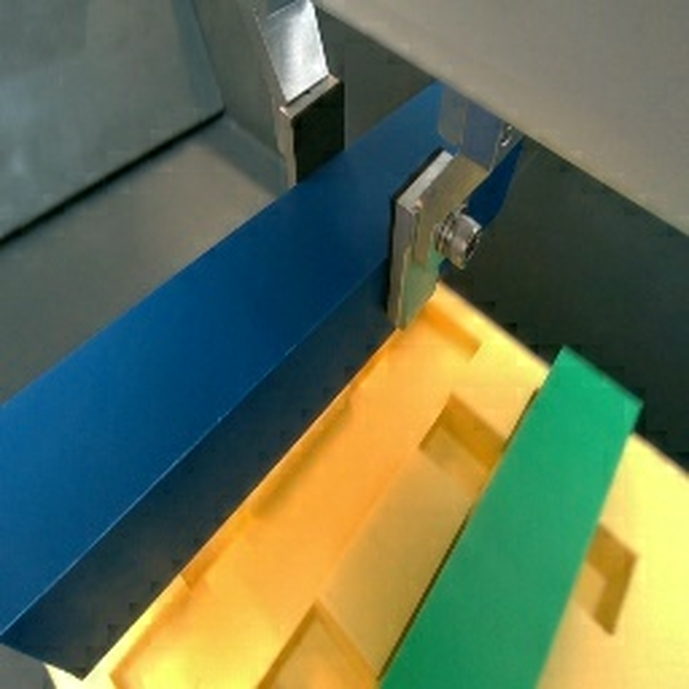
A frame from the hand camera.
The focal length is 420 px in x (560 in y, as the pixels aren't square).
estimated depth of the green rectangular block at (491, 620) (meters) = 0.139
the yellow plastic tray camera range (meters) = 0.176
